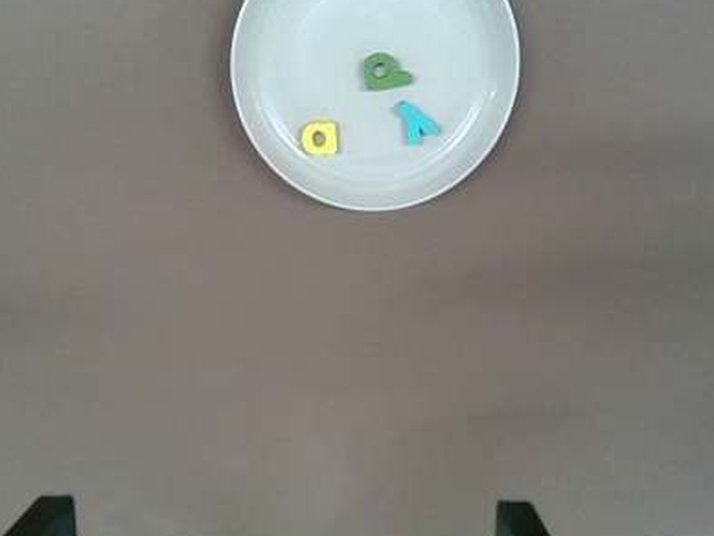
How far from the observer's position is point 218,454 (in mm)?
629

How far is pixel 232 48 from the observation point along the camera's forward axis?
47.8cm

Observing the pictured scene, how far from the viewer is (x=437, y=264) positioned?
1.858ft

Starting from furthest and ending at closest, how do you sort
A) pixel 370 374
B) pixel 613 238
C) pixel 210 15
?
pixel 370 374 > pixel 613 238 > pixel 210 15

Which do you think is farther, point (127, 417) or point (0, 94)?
point (127, 417)

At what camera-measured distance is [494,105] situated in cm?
50.3

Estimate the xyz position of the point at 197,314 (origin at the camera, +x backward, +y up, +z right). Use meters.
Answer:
(-0.577, -0.037, -0.130)

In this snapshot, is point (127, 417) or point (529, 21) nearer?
point (529, 21)

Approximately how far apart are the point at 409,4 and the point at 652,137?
0.21 m

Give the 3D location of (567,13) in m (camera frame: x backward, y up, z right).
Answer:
(-0.498, 0.178, 0.147)

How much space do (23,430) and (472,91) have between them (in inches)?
18.61

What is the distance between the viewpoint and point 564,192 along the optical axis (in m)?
0.55

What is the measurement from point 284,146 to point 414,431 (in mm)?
275

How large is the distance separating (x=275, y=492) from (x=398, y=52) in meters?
0.40

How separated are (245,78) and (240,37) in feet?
0.09

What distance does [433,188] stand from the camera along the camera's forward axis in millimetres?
521

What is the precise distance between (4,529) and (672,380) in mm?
617

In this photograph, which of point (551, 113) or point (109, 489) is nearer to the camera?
point (551, 113)

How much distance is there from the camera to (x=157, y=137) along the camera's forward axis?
20.57 inches

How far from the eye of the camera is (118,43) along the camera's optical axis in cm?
49.7

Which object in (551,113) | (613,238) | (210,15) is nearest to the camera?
(210,15)

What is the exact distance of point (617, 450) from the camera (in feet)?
2.09

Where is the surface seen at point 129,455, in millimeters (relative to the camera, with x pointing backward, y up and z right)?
(-628, -166, -202)
